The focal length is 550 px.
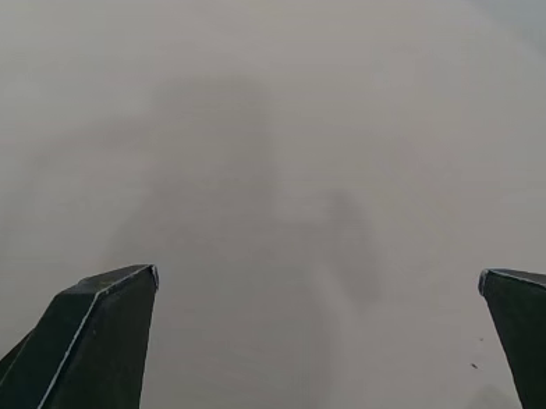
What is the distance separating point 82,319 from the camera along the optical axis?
7.1cm

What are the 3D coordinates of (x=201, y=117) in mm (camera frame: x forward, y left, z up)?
(263, 34, 41)

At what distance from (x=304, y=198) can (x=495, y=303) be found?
149mm

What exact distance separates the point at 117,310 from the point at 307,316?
0.431 ft

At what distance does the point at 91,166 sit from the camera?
234 mm

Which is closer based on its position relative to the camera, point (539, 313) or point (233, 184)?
point (539, 313)

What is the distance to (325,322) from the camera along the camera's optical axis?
203 millimetres

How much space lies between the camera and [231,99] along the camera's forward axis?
0.897 ft

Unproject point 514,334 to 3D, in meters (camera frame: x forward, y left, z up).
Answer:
(0.091, -0.041, -0.022)

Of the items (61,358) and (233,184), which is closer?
(61,358)

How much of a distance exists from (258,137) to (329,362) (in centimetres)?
11.5

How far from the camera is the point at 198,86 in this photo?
27.5 centimetres

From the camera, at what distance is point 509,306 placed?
3.66 inches

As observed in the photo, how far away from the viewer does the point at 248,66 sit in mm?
291

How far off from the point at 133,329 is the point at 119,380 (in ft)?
0.04

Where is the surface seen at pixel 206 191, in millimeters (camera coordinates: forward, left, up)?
(237, 28, 6)

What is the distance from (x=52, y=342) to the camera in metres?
0.07

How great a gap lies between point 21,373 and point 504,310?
0.08m

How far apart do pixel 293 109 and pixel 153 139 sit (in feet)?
0.23

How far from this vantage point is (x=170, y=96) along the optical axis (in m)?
0.27
